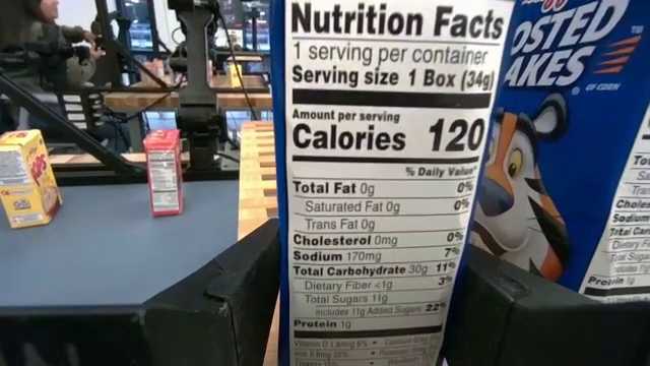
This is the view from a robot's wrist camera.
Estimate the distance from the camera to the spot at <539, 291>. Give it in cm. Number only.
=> 6.1
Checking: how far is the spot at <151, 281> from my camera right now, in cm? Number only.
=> 34.9
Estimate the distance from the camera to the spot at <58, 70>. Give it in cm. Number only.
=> 153.1
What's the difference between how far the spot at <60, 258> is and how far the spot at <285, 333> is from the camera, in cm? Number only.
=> 29.7
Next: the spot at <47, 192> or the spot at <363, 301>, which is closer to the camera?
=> spot at <363, 301>
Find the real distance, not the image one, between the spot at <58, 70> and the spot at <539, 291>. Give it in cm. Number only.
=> 202.2
